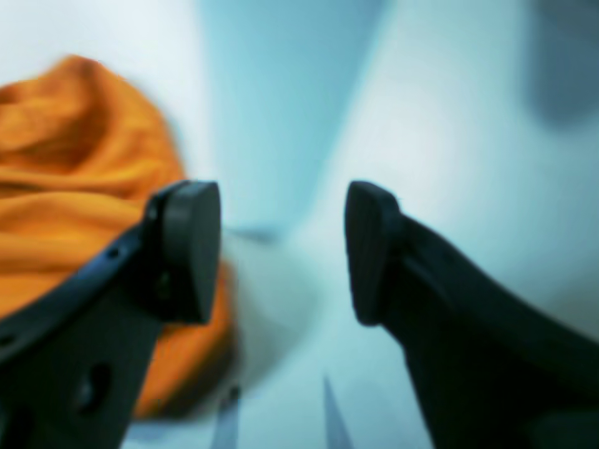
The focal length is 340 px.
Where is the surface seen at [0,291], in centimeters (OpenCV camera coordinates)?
(-18.5, 4.1, 19.9)

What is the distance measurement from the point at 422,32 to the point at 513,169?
0.11m

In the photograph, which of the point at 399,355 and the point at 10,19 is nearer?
the point at 399,355

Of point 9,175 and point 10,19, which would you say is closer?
point 9,175

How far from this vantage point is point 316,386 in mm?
183

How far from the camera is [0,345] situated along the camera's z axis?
5.1 centimetres

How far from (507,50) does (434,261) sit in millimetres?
209

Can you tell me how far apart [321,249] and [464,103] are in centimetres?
12.5

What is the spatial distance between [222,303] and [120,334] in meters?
0.14

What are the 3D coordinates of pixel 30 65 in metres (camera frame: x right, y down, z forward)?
(-0.256, -0.152, 0.307)

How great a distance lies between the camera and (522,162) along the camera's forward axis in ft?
0.65

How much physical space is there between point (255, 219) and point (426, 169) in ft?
0.35

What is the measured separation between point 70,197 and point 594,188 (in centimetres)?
30.7

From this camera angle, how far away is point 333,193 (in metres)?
0.21

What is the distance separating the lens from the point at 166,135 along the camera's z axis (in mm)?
249

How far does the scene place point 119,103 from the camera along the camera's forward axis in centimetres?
25.2

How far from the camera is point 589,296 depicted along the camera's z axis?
0.17 meters

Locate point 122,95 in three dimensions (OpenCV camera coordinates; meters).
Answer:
(-0.136, -0.099, 0.254)

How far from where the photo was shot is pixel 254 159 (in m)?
0.23

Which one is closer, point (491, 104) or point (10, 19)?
point (491, 104)

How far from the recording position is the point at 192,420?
19.0cm
